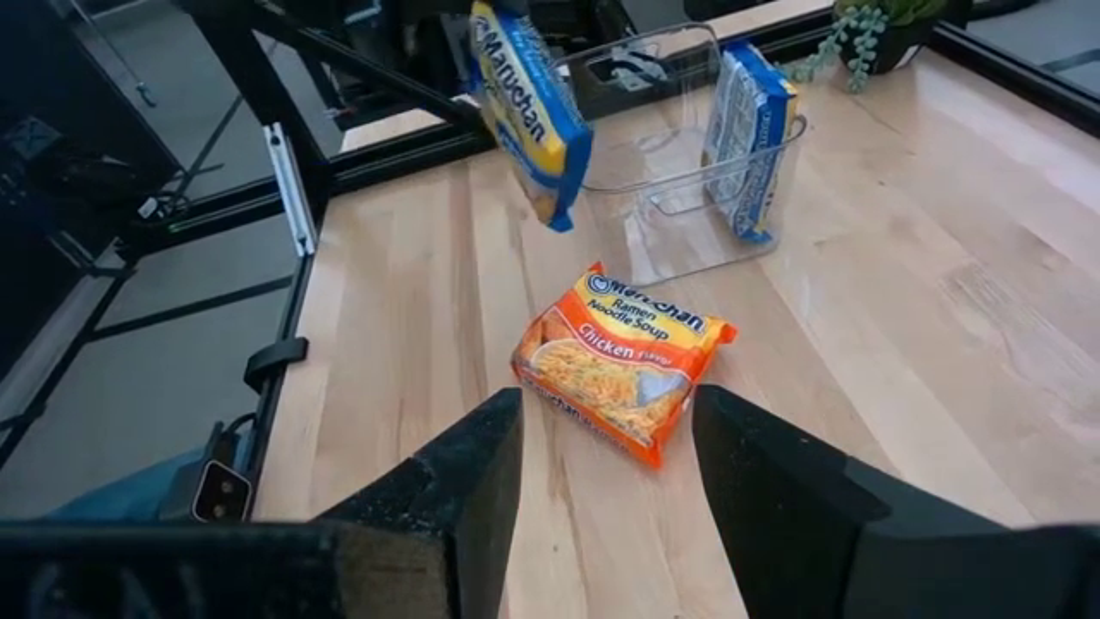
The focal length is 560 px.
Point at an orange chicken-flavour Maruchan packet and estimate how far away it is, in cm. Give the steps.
Location: (616, 349)
Endpoints: (580, 419), (650, 298)
Apparent size = √((650 − 580)² + (419 − 298)²) = 140 px
Actual size ≈ 10.1 cm
Depth = focal length × actual size ÷ apparent size = 560 × 10.1 ÷ 140 = 40.4 cm
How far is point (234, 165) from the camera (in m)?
3.02
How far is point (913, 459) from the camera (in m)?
0.32
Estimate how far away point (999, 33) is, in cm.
212.1
